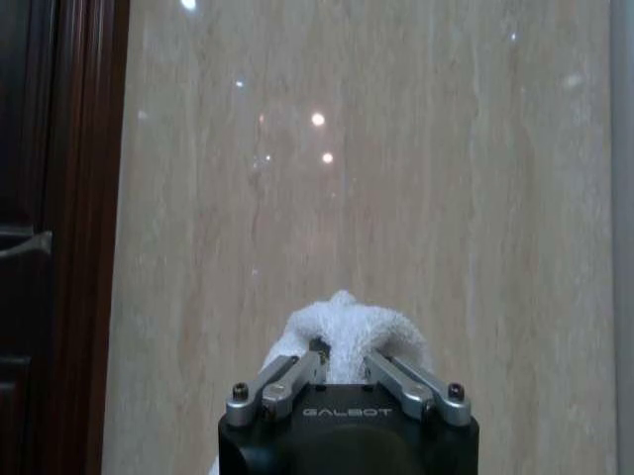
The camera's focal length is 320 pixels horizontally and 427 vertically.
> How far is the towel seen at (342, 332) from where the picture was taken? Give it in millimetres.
around 181 mm
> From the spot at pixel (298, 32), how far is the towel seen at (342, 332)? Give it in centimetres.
around 25.4 cm
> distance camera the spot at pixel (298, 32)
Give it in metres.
around 0.333 m
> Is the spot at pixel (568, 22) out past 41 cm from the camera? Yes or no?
no
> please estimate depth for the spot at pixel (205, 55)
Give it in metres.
around 0.345 m
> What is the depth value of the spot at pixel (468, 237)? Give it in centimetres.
around 29.2 cm
